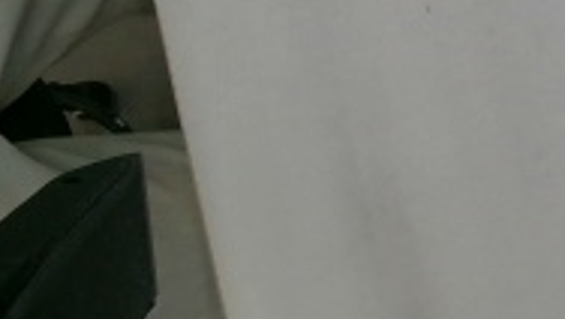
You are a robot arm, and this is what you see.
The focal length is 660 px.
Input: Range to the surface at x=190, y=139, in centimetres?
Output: 28.4 cm
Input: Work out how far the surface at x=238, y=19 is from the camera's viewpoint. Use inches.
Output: 11.4 in
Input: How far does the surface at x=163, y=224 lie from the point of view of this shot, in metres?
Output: 0.409 m
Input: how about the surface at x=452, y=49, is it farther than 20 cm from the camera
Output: yes
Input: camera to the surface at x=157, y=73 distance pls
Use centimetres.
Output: 93.4 cm
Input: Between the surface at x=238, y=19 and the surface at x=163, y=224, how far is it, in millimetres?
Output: 163 mm
